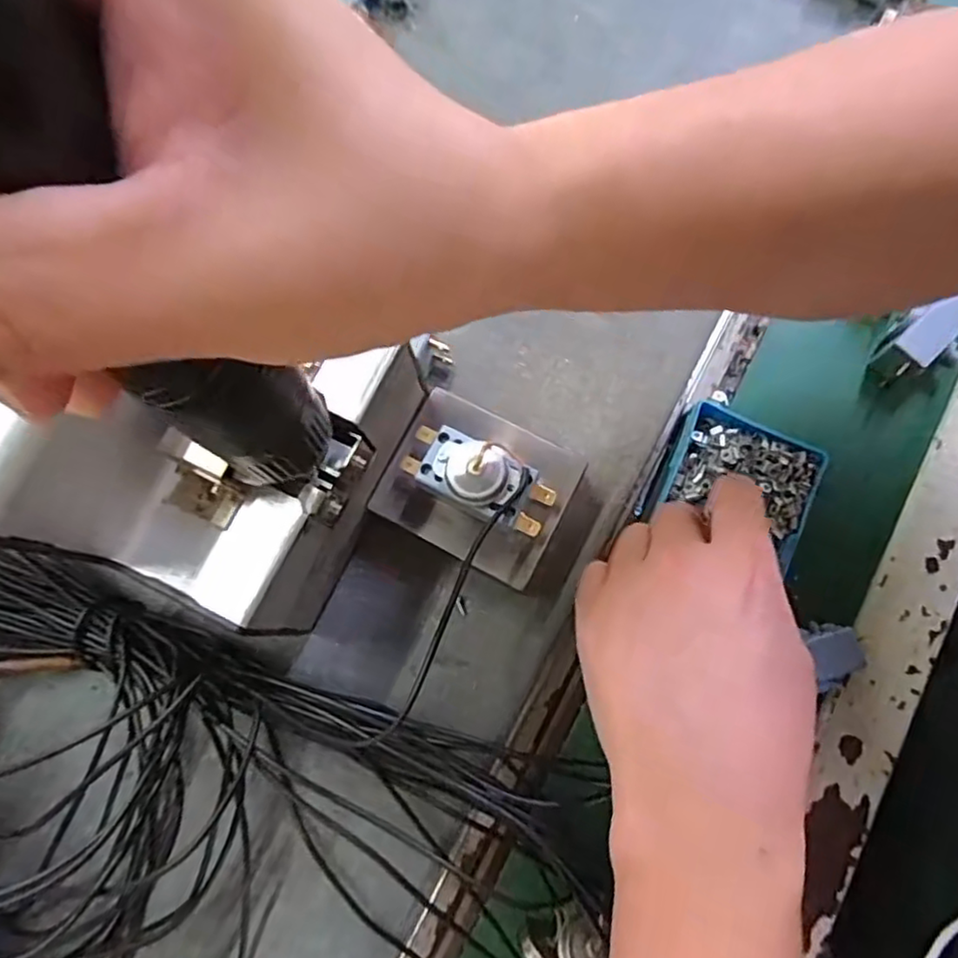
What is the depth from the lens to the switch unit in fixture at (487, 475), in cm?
27.7
